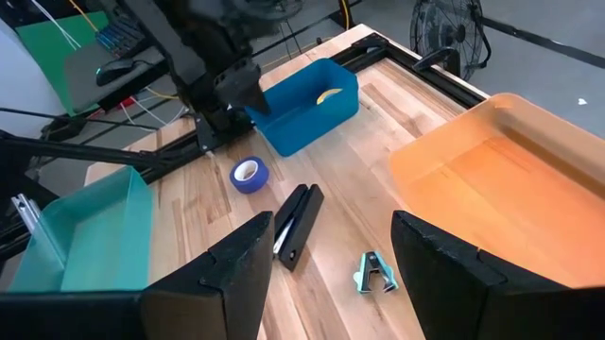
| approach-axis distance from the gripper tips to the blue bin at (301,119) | 15.9 inches |
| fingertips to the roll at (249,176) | 16.8 inches |
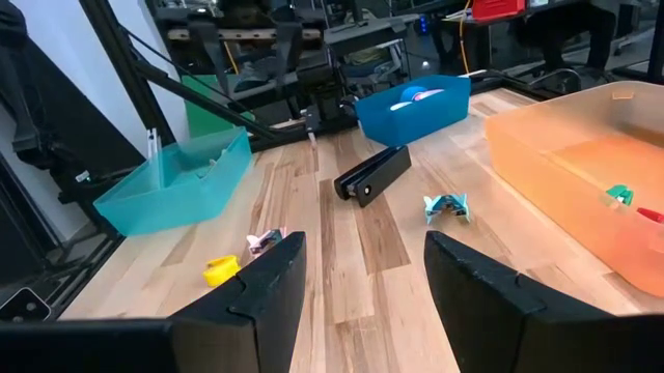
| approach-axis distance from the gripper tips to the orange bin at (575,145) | 13.0 inches |
